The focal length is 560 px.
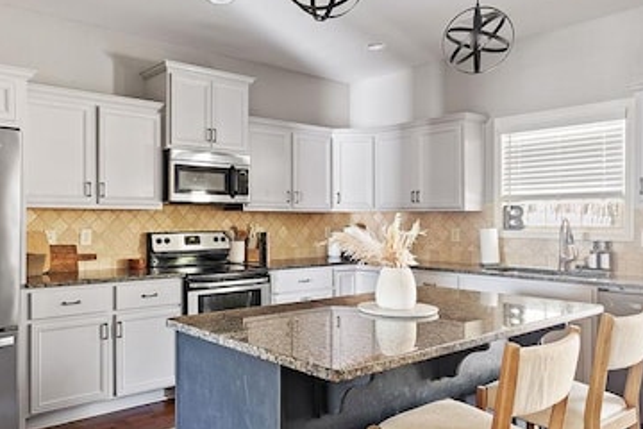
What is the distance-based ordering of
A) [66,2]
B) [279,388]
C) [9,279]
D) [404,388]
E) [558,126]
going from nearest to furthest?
[279,388] < [404,388] < [9,279] < [66,2] < [558,126]

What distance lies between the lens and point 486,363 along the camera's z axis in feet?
8.17

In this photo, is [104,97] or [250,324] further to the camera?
[104,97]

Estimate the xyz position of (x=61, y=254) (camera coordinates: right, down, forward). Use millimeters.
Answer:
(-1873, 288, 3882)

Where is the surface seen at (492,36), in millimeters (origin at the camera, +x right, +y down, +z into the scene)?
(743, -787, 2576)

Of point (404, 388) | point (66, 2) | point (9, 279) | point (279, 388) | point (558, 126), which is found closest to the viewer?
point (279, 388)

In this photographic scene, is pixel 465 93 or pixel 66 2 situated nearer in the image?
pixel 66 2

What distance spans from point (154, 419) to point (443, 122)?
3296mm

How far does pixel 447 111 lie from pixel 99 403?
12.4 feet

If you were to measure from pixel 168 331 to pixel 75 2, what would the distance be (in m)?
2.36

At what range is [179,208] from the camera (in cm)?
459

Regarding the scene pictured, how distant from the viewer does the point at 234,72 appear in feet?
16.7

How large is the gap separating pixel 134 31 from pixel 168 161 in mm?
1085

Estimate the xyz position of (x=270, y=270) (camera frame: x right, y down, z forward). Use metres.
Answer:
(-0.42, 0.45, 4.50)

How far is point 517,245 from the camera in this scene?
4.78 m

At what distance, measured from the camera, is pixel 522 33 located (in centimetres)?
461

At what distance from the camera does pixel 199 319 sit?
6.54 ft

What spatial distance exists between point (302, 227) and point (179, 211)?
1.44m

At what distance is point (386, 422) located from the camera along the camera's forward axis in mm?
1821

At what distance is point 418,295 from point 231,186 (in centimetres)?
226

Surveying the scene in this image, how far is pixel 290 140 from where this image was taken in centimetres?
519

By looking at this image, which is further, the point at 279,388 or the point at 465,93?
the point at 465,93

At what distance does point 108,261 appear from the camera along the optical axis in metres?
4.12
